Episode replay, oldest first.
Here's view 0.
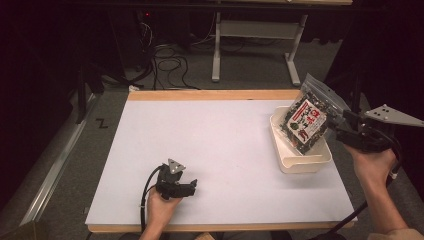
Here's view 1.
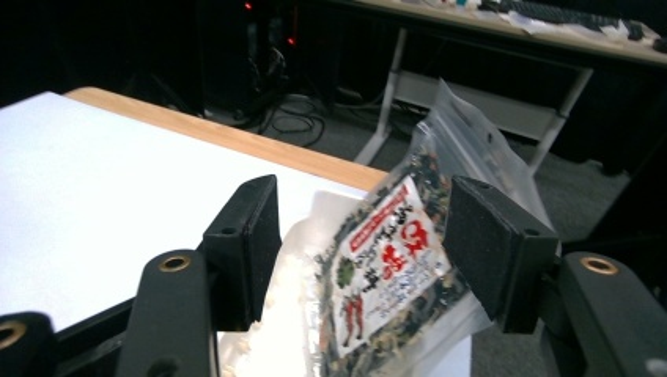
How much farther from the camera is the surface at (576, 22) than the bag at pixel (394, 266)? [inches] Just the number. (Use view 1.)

33

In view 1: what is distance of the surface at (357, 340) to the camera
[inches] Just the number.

10

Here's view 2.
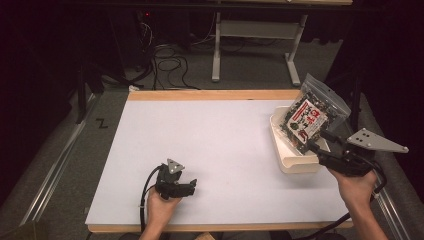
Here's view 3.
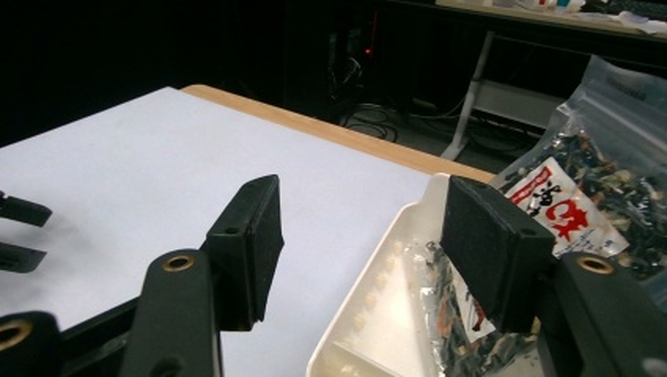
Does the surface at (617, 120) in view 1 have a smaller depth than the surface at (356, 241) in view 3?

Nope.

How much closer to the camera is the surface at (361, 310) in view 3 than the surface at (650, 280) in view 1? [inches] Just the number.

30

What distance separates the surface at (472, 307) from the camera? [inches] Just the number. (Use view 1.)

7

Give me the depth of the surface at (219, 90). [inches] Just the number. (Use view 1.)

69

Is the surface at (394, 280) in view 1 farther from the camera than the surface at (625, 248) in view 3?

Yep.

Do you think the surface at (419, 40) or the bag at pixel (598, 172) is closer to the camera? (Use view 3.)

bag at pixel (598, 172)

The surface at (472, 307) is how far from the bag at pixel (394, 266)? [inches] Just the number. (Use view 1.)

3

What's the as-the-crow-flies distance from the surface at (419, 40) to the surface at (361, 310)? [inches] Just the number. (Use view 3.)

61

